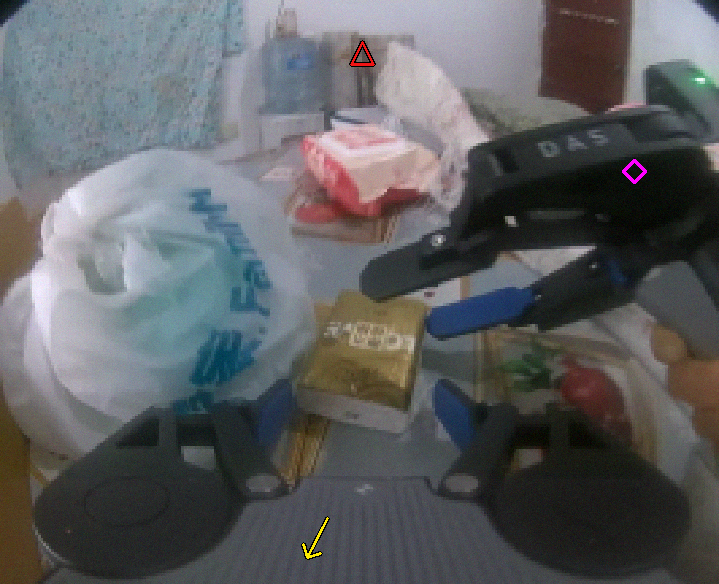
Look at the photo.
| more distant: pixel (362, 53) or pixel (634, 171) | pixel (362, 53) |
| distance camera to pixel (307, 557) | 0.041 meters |
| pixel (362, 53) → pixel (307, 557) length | 1.911 meters |
